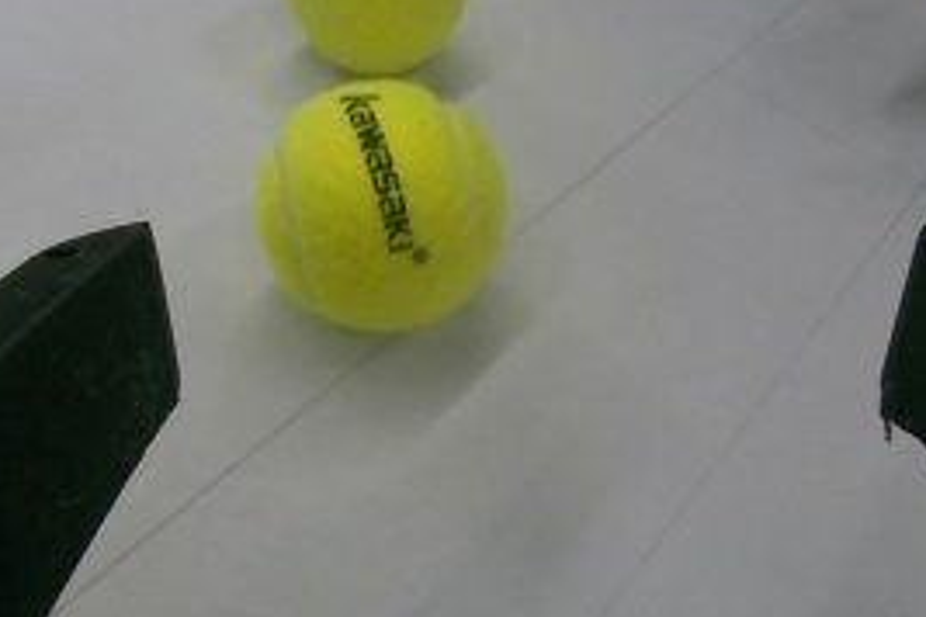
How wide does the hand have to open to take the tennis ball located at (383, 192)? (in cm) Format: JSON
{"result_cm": 5.9}
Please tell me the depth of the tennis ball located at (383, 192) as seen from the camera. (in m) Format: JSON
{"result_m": 0.174}
